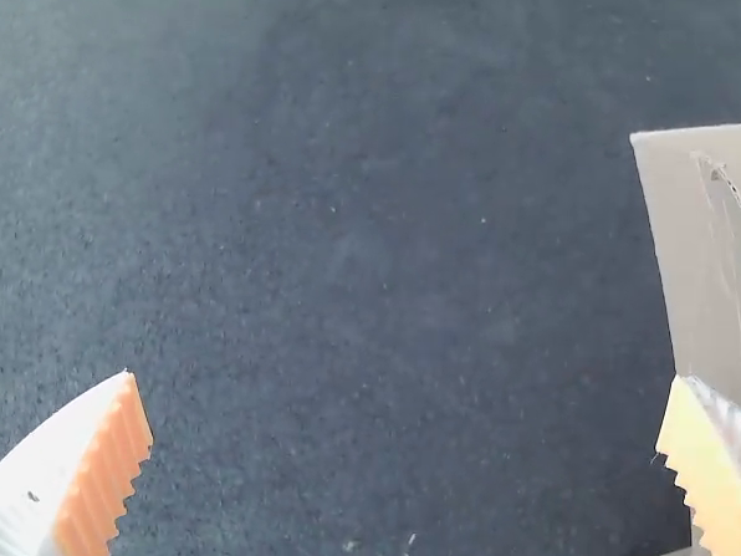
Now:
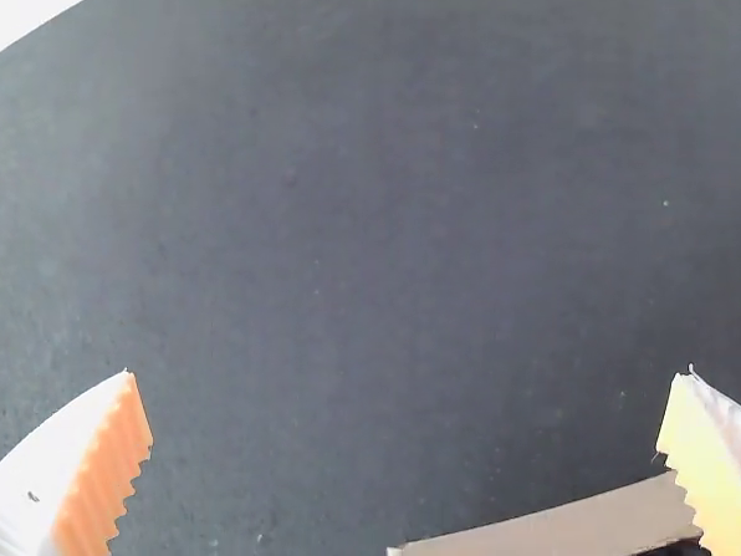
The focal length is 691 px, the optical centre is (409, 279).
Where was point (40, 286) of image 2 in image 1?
[98, 197]
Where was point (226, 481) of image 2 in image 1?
[369, 462]
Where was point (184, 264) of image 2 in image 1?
[306, 186]
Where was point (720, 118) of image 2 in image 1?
out of view
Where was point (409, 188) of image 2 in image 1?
[581, 134]
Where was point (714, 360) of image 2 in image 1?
out of view
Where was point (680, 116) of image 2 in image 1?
out of view
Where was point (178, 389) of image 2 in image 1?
[300, 341]
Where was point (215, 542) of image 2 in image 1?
[352, 539]
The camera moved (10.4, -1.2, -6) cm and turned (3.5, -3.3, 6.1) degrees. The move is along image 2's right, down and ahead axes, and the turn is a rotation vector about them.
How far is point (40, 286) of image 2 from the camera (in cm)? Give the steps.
Same point in image 1: (98, 197)
Lens distortion: too large to triangulate
Estimated depth ≈ 42.3 cm
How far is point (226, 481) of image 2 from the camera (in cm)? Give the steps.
Same point in image 1: (369, 462)
Lens distortion: too large to triangulate
Estimated depth ≈ 33.3 cm
